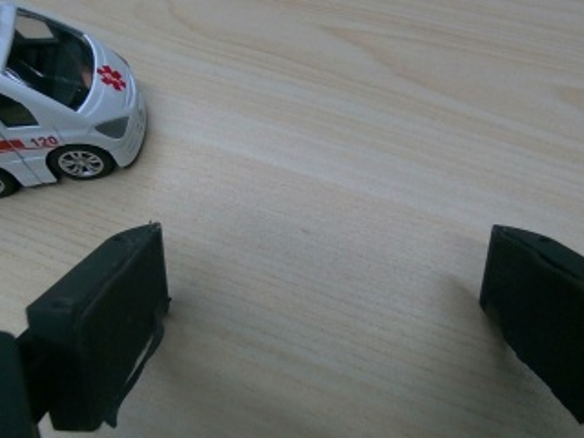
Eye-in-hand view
Tell me whether the spot at <557, 364> is closer to the camera than the spot at <110, 104>. Write 1 for yes and 0 for no.
1
Find the distance between the toy car at <15, 110> and the spot at <557, 364>. Roughly is fine.
13 cm.
What's the additional depth of the spot at <161, 156> compared with the toy car at <15, 110>? Roughly is fine.
3 cm.
Is the spot at <245, 214> more than 6 cm from where the picture was taken? Write 1 for yes and 0 for no.
1
Of the spot at <365, 371> and the spot at <561, 364>, which sits deeper in the scene?
The spot at <365, 371>.
How far is the spot at <365, 371> to the spot at <245, 214>? Roughly is fine.
5 cm.
